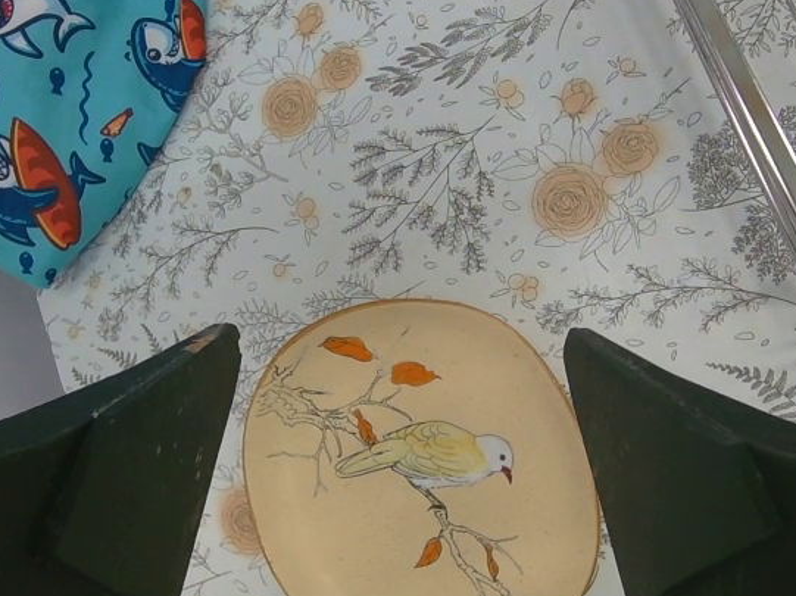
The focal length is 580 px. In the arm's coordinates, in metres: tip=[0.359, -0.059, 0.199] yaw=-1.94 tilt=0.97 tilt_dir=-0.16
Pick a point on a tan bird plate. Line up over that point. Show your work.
Tan bird plate: at (420, 474)
Where the gripper would land: (492, 323)
Offset right in the picture: about -0.044 m
Offset up in the picture: about -0.086 m
Picture right, in the arm's axes = (cos(yaw), sin(yaw)) = (cos(-1.94), sin(-1.94)) = (-0.361, -0.933)
Picture up, in the arm's axes = (-sin(yaw), cos(yaw)) = (0.933, -0.361)
Move = offset right * picture right + offset up * picture up = -0.044 * (-0.361, -0.933) + (-0.086) * (0.933, -0.361) = (-0.064, 0.072) m
Goal = tip + move = (0.359, -0.059) + (-0.064, 0.072) = (0.295, 0.013) m
Distance to move = sqrt((-0.064)^2 + 0.072^2) = 0.096 m
Already lined up (within 0.02 m)? 0.096 >= 0.02, so no
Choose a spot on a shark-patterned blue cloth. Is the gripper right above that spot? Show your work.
Shark-patterned blue cloth: at (75, 18)
Where the gripper would land: (492, 323)
Offset right in the picture: about -0.253 m
Offset up in the picture: about 0.186 m
Picture right, in the arm's axes = (cos(yaw), sin(yaw)) = (cos(-1.94), sin(-1.94)) = (-0.361, -0.933)
Picture up, in the arm's axes = (-sin(yaw), cos(yaw)) = (0.933, -0.361)
Move = offset right * picture right + offset up * picture up = -0.253 * (-0.361, -0.933) + 0.186 * (0.933, -0.361) = (0.265, 0.169) m
Goal = tip + move = (0.359, -0.059) + (0.265, 0.169) = (0.624, 0.110) m
Distance to move = sqrt(0.265^2 + 0.169^2) = 0.314 m
Lined up (within 0.02 m)? 0.314 >= 0.02, so no
